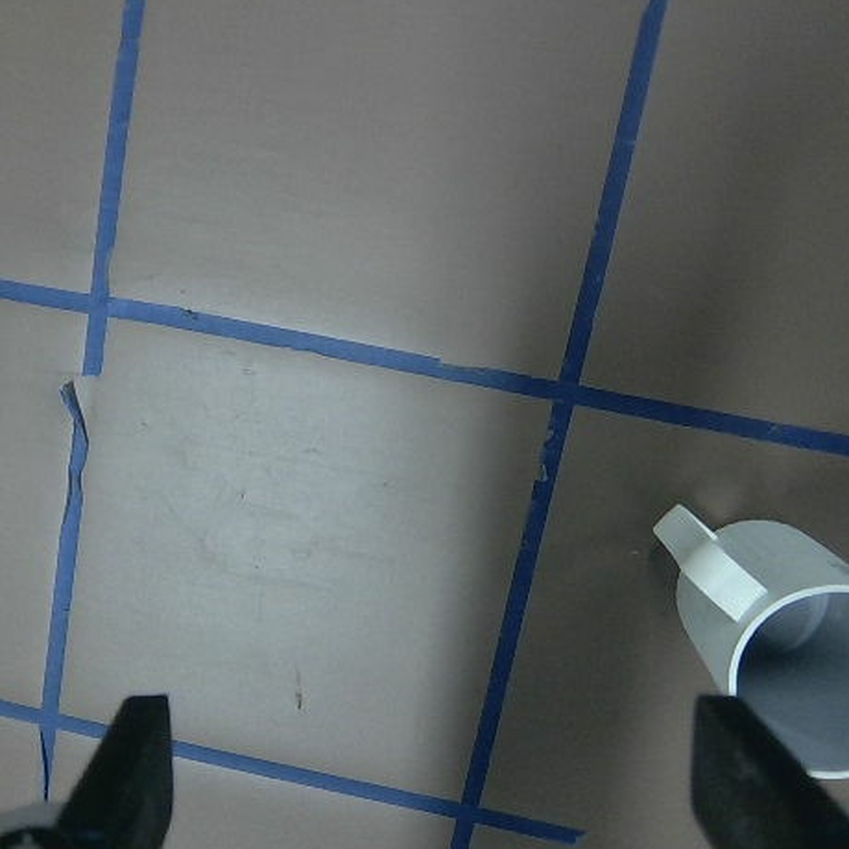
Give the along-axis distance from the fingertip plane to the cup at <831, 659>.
24.0 centimetres
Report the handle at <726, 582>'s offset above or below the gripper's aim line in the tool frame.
Down 3.5 centimetres
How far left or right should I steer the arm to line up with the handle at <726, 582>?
Right 13.6 centimetres
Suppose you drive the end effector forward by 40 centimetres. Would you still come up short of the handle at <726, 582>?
No
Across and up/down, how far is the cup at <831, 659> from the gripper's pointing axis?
Right 21.0 centimetres, then down 8.9 centimetres
